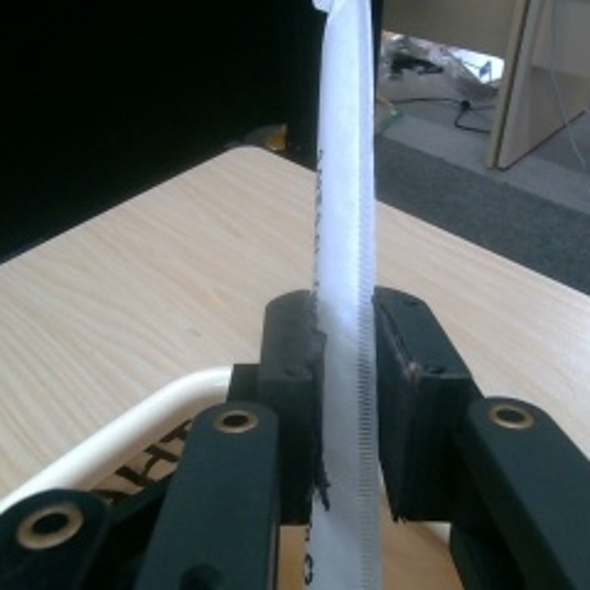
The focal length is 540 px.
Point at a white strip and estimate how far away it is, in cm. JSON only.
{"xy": [345, 185], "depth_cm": 11.5}
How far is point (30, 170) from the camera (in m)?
0.817
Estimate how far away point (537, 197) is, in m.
1.585
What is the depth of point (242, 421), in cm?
7.3
